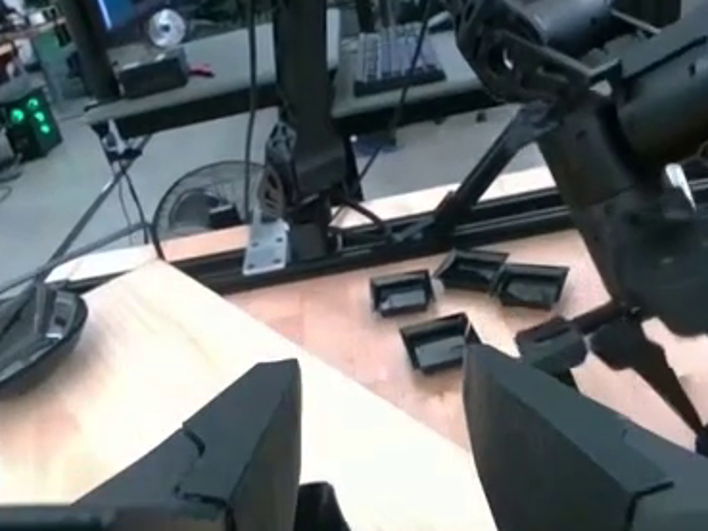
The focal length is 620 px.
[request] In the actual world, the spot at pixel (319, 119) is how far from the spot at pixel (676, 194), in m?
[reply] Estimated: 0.362 meters.
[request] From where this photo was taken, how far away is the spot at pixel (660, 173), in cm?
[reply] Close to 34.2 centimeters.
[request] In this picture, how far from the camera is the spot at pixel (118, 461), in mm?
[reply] Somewhere near 294 millimeters.
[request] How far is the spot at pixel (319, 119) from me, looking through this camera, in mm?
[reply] I'd estimate 619 millimeters.
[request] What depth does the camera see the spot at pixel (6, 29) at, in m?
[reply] Close to 4.349 meters.
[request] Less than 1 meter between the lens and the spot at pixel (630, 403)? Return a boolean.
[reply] True
